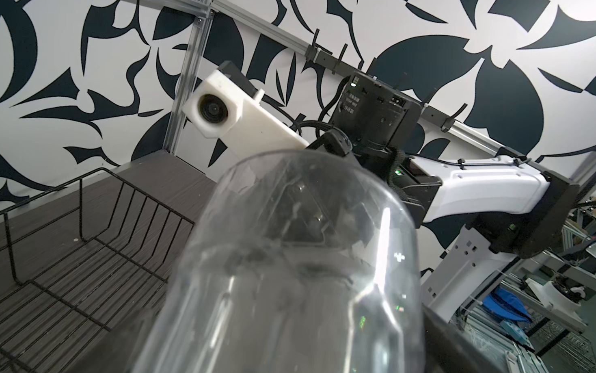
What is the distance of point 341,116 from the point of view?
23.7 cm

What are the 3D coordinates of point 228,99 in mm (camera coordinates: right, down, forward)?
(-46, -54, 174)

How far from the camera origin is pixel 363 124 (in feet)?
0.769

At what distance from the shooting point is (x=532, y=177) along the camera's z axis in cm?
37.6

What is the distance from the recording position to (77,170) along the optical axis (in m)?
0.598

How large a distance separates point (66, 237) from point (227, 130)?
1.629 ft

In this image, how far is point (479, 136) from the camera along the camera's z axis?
686 millimetres

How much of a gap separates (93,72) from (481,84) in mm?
855

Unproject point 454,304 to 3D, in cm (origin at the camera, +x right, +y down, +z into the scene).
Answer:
(26.0, 18.4, 49.2)

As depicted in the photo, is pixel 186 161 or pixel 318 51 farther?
pixel 186 161

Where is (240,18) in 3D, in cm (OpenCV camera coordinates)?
(-15.8, -42.4, 69.8)

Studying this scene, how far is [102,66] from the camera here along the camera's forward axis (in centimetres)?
52.9

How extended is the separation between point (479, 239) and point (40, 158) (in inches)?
31.52

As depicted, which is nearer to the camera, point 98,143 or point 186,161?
point 98,143

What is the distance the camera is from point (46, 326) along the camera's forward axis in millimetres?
363

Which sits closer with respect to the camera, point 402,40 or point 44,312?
point 44,312

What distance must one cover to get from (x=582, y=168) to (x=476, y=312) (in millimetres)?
484

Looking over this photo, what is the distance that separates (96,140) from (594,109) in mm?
1121

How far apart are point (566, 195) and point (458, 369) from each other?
0.432 m

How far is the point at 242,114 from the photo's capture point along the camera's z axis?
0.184m

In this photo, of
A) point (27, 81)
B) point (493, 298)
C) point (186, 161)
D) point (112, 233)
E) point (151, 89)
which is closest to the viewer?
point (27, 81)

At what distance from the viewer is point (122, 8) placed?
50.3 cm

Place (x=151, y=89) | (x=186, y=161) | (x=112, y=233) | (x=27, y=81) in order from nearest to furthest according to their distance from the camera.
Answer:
(x=27, y=81) → (x=112, y=233) → (x=151, y=89) → (x=186, y=161)
